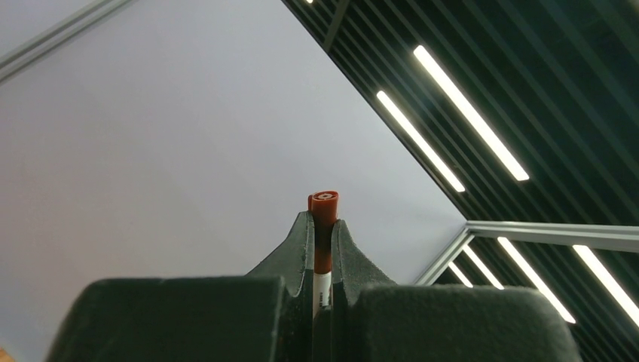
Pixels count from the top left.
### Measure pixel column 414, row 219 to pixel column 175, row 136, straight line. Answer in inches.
24.6

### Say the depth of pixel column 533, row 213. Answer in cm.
227.2

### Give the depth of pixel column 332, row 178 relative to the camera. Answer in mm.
822

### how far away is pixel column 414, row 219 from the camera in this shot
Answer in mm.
854

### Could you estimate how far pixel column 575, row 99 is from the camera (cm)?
155.9

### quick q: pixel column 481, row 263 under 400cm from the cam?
yes

